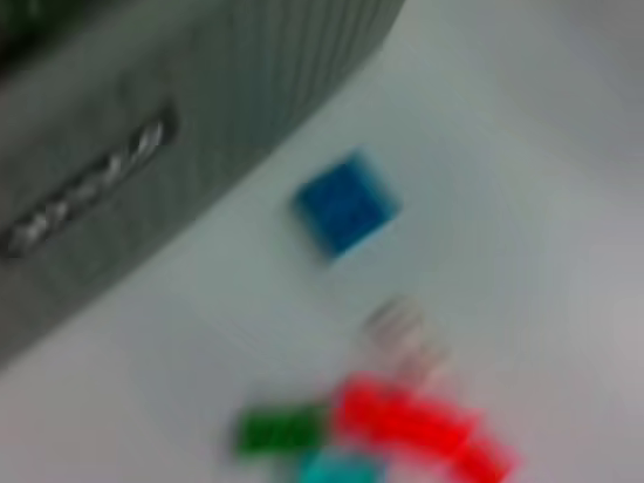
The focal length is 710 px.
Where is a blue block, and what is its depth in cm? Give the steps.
Pixel: (346, 203)
Endpoints: (308, 231), (378, 180)
Span in pixels = √((378 - 308)² + (231 - 180)²) = 87 px
Physical span ≈ 3.6 cm
Distance from the camera = focal length · physical span / span in pixels = 710 · 3.6 / 87 = 29.4 cm
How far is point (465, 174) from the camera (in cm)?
30.1
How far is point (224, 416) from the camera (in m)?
0.269
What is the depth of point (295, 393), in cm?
27.3
